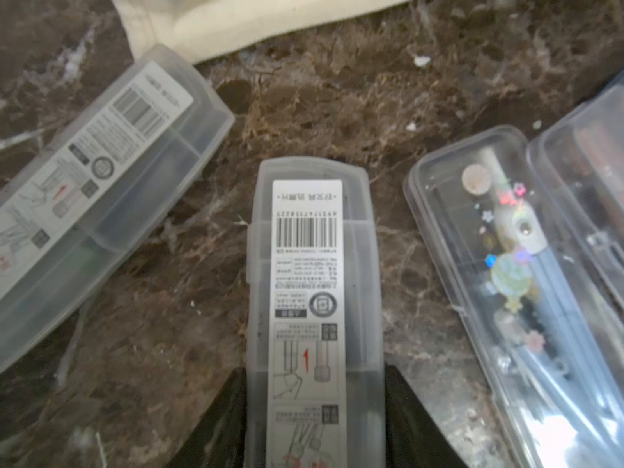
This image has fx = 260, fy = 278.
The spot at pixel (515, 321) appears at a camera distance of 3.5 in.
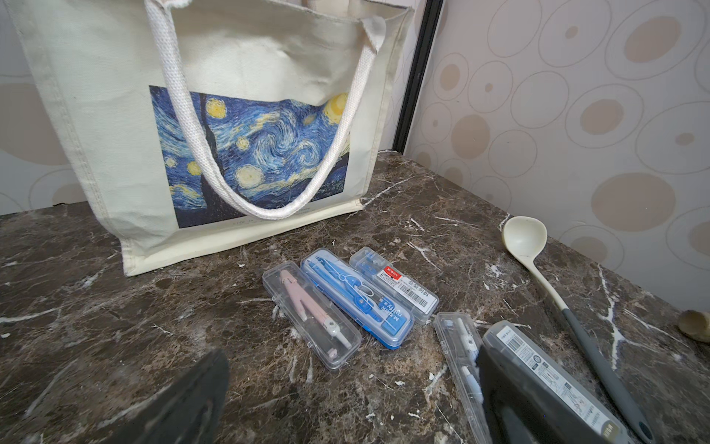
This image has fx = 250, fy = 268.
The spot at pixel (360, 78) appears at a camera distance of 9.7 in.
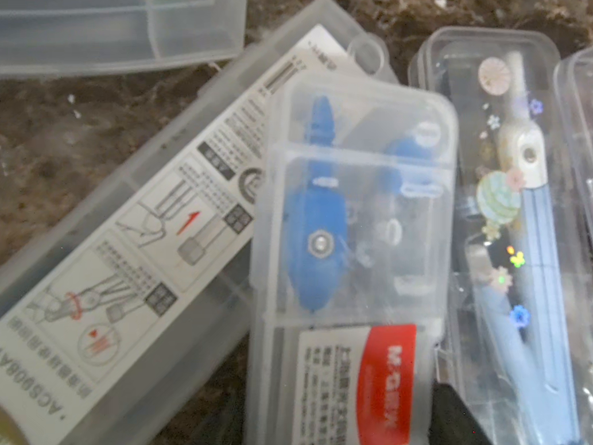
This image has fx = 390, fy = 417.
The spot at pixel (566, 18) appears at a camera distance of 4.9 in.
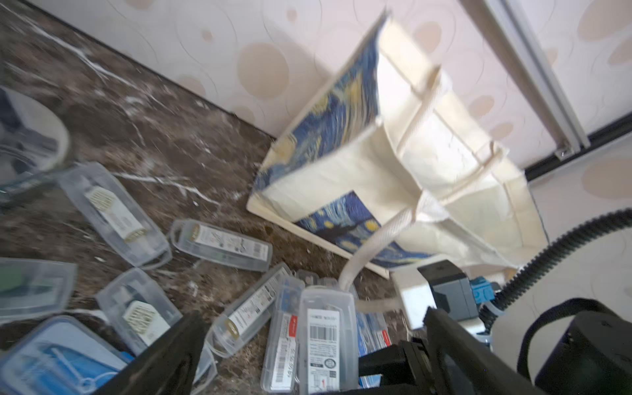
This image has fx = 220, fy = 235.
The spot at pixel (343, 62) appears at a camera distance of 17.3 in.
